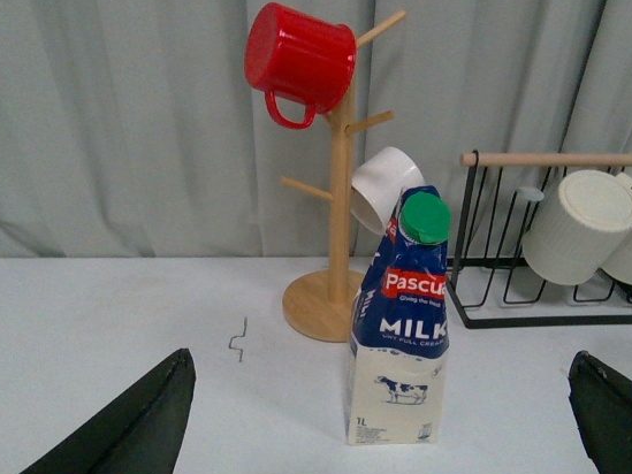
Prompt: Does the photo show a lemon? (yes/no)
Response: No

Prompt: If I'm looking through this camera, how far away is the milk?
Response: Approximately 291 millimetres

